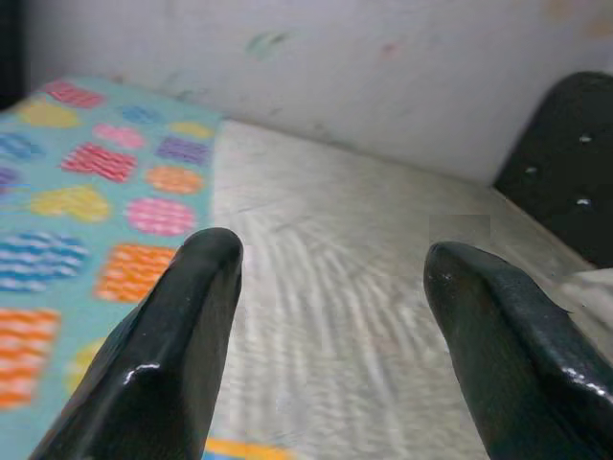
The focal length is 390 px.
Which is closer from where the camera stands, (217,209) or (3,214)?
(3,214)

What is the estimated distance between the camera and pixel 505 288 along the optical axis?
73 millimetres

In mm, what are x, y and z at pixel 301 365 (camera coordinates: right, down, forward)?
(-16, 194, 554)

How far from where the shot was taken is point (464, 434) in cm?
54.3

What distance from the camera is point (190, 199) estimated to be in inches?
32.79

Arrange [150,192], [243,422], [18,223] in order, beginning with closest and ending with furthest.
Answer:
[243,422] < [18,223] < [150,192]

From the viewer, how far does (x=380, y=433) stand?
50.1cm

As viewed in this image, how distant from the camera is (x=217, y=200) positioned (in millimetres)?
868

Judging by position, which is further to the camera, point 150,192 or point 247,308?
point 150,192

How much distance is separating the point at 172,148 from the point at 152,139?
2.25 inches

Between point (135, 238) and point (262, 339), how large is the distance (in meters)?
0.293

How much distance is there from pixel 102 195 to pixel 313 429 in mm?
575

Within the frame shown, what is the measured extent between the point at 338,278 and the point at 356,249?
13.9 centimetres

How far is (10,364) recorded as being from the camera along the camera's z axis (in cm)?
42.4

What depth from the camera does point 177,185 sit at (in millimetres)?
865

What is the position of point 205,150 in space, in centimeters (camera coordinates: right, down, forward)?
(-29.2, -21.4, 106.5)

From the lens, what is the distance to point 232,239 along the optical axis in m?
0.098

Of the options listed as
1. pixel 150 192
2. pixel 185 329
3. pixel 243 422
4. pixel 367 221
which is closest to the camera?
pixel 185 329

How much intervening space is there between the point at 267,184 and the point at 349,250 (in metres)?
0.301

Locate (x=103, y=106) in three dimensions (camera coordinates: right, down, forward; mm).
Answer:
(-571, -335, 1064)

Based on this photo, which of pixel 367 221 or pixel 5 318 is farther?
pixel 367 221

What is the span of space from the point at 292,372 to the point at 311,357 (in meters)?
0.045

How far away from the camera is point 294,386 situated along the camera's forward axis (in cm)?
51.8
